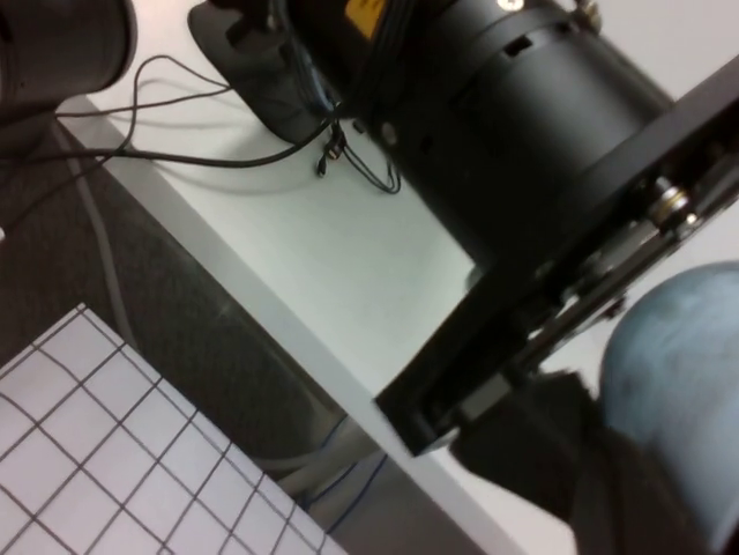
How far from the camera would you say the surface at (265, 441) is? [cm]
Around 122.0 cm.
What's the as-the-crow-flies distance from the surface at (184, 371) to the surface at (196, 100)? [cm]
Around 65.7 cm.
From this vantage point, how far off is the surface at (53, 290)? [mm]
Around 989 mm.
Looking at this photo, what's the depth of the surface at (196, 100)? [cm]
Around 55.6 cm.
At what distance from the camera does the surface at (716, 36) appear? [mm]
Around 735 mm.
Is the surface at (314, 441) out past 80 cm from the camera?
Yep.
